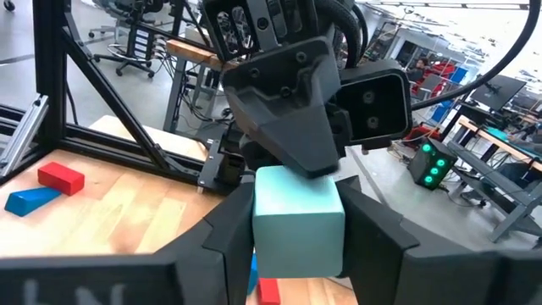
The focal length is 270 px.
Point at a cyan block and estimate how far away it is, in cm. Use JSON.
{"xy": [298, 216], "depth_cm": 8.5}
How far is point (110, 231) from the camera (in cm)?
41.6
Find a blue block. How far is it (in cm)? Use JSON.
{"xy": [25, 200], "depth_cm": 39.0}
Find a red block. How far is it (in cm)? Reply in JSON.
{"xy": [59, 177], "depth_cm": 43.5}
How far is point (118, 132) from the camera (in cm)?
62.7
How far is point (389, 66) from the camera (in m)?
0.190
